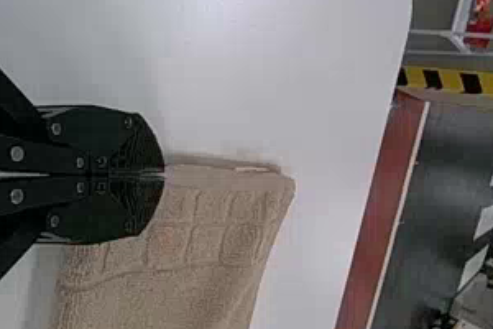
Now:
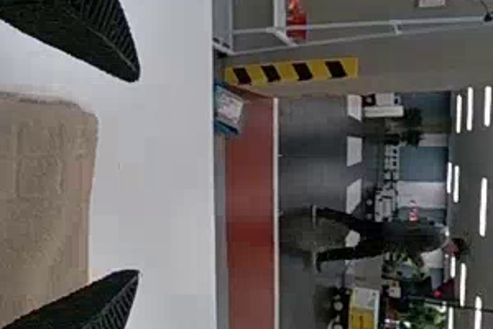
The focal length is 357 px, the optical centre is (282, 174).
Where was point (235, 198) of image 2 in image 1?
hidden
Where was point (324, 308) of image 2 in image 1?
[420, 328]
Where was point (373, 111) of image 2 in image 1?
out of view
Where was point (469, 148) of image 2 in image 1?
out of view
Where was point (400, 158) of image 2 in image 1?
out of view
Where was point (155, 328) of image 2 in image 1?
out of view
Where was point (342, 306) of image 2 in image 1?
out of view
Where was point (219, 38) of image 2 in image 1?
hidden
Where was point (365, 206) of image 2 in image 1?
out of view
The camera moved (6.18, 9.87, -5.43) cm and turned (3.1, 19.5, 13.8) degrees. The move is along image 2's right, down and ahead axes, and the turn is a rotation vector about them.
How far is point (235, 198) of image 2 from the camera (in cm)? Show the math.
Match in image 1: hidden, so can't triangulate
Depth ≈ 240.4 cm
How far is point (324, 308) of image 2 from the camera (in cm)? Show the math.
Match in image 1: (420, 328)
Lens distortion: small
Without the rotation = (420, 328) rotated by (-3.1, -19.5, -13.8) degrees = (327, 316)
Shift in y = 316 - 308 = 8 px, too small to triangulate
Depth ≈ 508.8 cm
